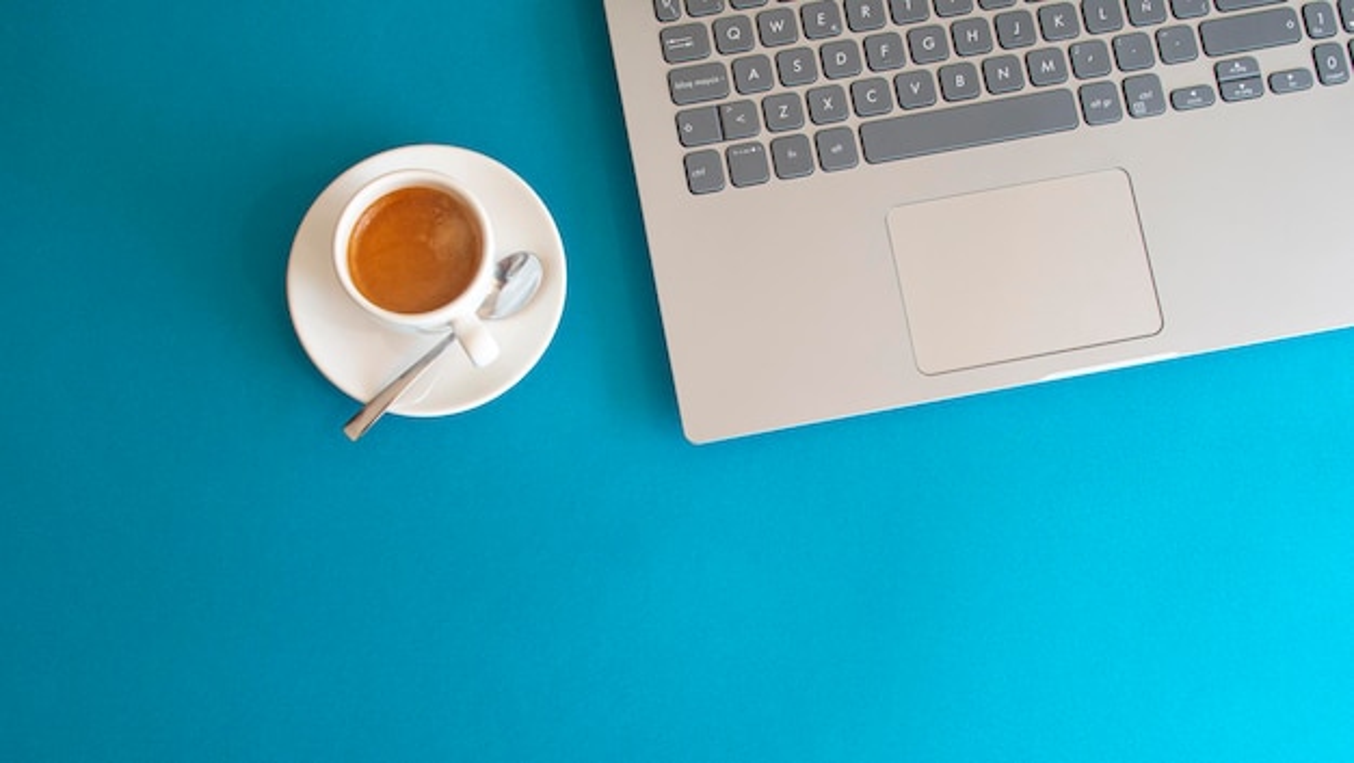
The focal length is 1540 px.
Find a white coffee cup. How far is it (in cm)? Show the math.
Pixel: (418, 256)
Edges: (366, 184), (494, 359)
Apparent size = sqrt((494 - 366)^2 + (359 - 184)^2) = 217 px
True size: about 8.9 cm
Distance from the camera = focal length * true size / apparent size = 1540 * 8.9 / 217 = 63.2 cm
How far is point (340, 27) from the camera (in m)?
0.68
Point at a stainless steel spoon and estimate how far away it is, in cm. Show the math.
Pixel: (494, 308)
Edges: (344, 433), (539, 260)
Apparent size = sqrt((539 - 344)^2 + (433 - 260)^2) = 261 px
True size: about 10.8 cm
Distance from the camera = focal length * true size / apparent size = 1540 * 10.8 / 261 = 63.7 cm
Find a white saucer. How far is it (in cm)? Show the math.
Pixel: (394, 349)
Edges: (301, 342), (559, 238)
Apparent size = sqrt((559 - 301)^2 + (342 - 238)^2) = 278 px
True size: about 11.6 cm
Distance from the camera = focal length * true size / apparent size = 1540 * 11.6 / 278 = 64.3 cm
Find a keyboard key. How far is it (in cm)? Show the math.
Pixel: (967, 126)
Edges: (861, 143), (1076, 106)
Apparent size = sqrt((1076 - 861)^2 + (143 - 106)^2) = 218 px
True size: about 9.2 cm
Distance from the camera = focal length * true size / apparent size = 1540 * 9.2 / 218 = 65.0 cm
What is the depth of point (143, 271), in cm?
66.3
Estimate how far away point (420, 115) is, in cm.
67.6
